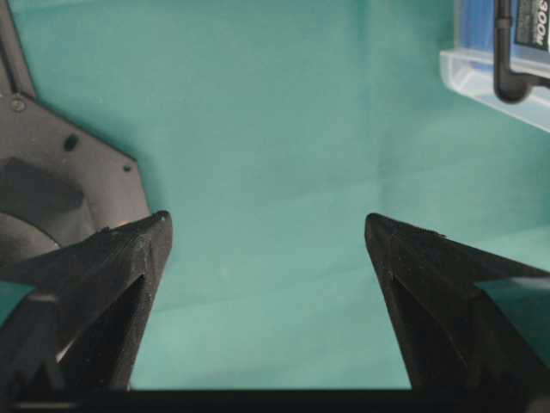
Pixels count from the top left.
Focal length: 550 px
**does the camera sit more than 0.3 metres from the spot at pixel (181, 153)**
Yes

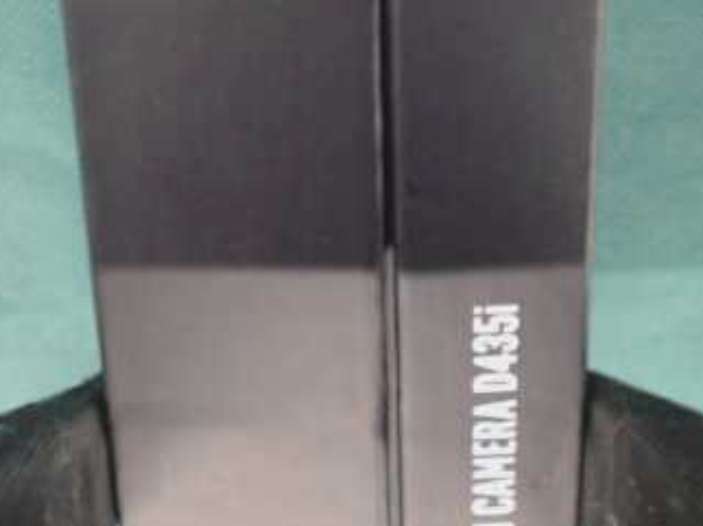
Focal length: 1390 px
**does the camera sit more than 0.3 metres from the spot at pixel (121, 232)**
No

